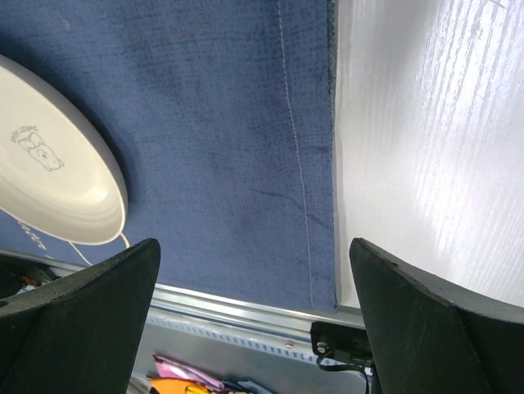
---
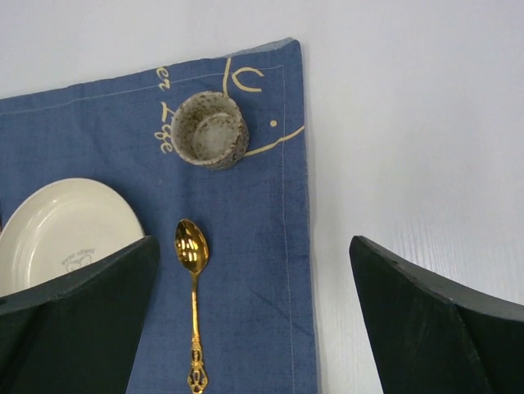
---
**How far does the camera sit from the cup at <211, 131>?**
334 mm

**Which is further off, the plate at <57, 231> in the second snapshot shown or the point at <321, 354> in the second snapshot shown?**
the plate at <57, 231> in the second snapshot shown

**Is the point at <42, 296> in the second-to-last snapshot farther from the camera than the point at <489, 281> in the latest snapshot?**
nope

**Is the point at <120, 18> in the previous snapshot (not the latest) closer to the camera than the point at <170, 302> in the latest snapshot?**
yep

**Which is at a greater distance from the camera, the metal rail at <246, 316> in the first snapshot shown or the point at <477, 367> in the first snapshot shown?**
the metal rail at <246, 316> in the first snapshot shown

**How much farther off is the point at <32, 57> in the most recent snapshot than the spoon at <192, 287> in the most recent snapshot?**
111 mm

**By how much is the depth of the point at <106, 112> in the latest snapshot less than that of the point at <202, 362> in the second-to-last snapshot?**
196 mm

